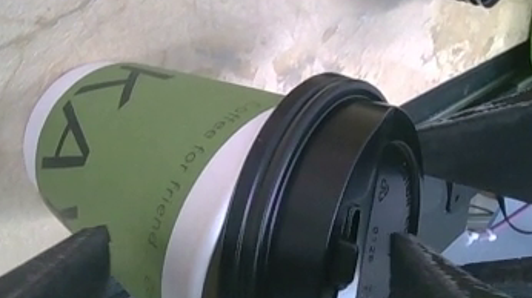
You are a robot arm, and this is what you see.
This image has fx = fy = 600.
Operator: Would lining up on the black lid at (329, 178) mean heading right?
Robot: Yes.
